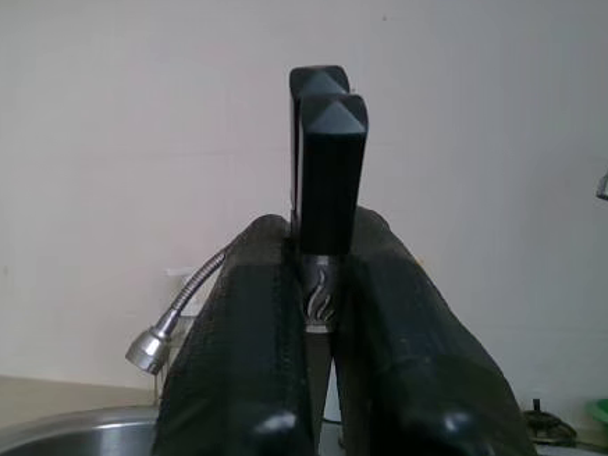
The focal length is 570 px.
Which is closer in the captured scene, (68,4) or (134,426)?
(134,426)

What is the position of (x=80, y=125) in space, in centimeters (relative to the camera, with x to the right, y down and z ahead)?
(-35.5, -16.2, 86.0)

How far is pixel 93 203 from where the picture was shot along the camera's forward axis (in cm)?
84.9

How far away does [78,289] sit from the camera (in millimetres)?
850

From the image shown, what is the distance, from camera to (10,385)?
830mm

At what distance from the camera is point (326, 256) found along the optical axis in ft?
0.269

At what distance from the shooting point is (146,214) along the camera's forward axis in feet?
2.729

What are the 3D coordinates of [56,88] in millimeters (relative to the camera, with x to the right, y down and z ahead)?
(-401, -226, 871)

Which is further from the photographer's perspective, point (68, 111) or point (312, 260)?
point (68, 111)

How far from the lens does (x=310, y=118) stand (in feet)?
0.235

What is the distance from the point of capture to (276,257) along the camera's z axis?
0.268ft

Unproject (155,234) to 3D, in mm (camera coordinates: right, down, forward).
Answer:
(-222, 9, 828)

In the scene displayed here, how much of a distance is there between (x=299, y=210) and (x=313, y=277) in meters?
0.011

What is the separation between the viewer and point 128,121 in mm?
845

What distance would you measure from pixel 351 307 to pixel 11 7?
102.9cm

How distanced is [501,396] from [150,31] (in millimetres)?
884

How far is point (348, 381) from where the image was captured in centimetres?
7.9

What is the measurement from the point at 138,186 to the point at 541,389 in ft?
1.984

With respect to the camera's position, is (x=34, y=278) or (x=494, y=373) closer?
(x=494, y=373)

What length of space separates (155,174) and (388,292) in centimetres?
79.9

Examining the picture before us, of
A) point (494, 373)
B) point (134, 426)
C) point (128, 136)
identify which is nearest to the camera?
point (494, 373)

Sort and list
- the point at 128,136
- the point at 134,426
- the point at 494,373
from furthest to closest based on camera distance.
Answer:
the point at 128,136, the point at 134,426, the point at 494,373
